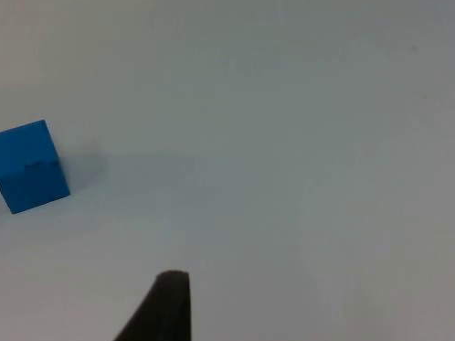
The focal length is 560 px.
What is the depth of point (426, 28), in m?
0.62
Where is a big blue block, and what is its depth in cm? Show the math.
Location: (28, 176)
Edge pixels: (13, 129), (38, 204)
Span in pixels = sqrt((38 - 13)^2 + (204 - 129)^2) = 79 px
True span: about 6.6 cm
Depth = focal length * true span / span in pixels = 560 * 6.6 / 79 = 46.8 cm
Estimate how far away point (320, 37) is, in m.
0.61
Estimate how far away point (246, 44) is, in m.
0.61
